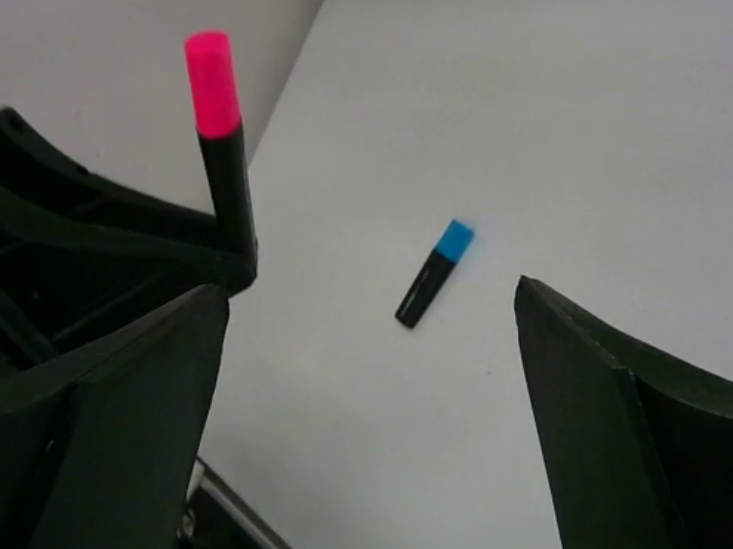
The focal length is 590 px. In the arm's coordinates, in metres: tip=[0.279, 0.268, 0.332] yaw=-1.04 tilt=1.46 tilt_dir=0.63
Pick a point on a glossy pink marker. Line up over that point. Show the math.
Glossy pink marker: pixel (215, 96)
Going straight down, the gripper lands at: (697, 453)
Gap right in the picture ≈ -0.056 m
Gap up in the picture ≈ 0.086 m
Picture right, in the arm's axes = (cos(yaw), sin(yaw)) = (cos(-1.04), sin(-1.04)) = (0.506, -0.862)
Picture up, in the arm's axes = (-sin(yaw), cos(yaw)) = (0.862, 0.506)
Move = gap right × picture right + gap up × picture up = -0.056 × (0.506, -0.862) + 0.086 × (0.862, 0.506) = (0.046, 0.092) m
New position = tip + move = (0.279, 0.268) + (0.046, 0.092) = (0.325, 0.360) m
Distance to move = √(0.046² + 0.092²) = 0.103 m
Lined up to begin with (within 0.02 m)? 0.103 ≥ 0.02, so no
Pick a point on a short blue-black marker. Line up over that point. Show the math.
Short blue-black marker: pixel (449, 250)
Going straight down, the gripper lands at: (697, 453)
Gap right in the picture ≈ -0.154 m
Gap up in the picture ≈ 0.184 m
Picture right, in the arm's axes = (cos(yaw), sin(yaw)) = (cos(-1.04), sin(-1.04)) = (0.506, -0.862)
Picture up, in the arm's axes = (-sin(yaw), cos(yaw)) = (0.862, 0.506)
Move = gap right × picture right + gap up × picture up = -0.154 × (0.506, -0.862) + 0.184 × (0.862, 0.506) = (0.081, 0.226) m
New position = tip + move = (0.279, 0.268) + (0.081, 0.226) = (0.360, 0.494) m
Distance to move = √(0.081² + 0.226²) = 0.240 m
Lined up to begin with (within 0.02 m)? 0.240 ≥ 0.02, so no
